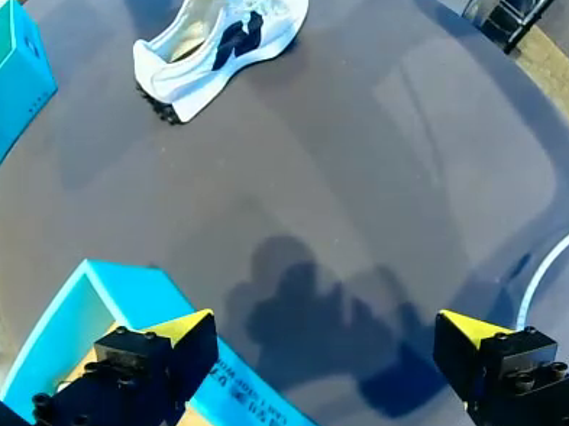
Which sits further from the lens, the point at [274, 67] or the point at [375, 220]? The point at [274, 67].
How much distance separates the camera from the point at [548, 148]? 35.0 centimeters.
Depth of the point at [562, 165] from the viewer? 34.2 centimeters.
From this vantage point, how far off is the point at [327, 54]? 39.8 centimeters.
